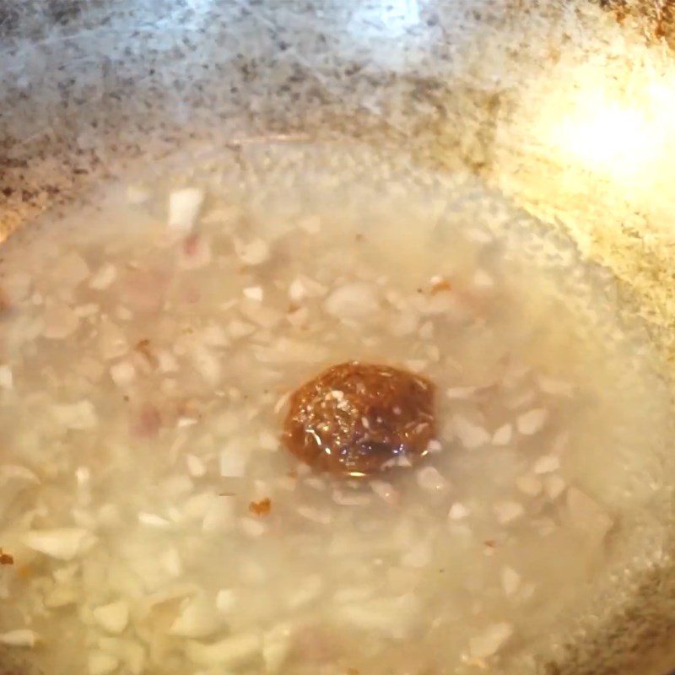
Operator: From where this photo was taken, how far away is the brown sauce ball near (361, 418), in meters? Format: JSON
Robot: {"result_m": 0.338}
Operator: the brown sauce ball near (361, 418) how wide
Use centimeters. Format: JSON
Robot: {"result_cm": 3.6}
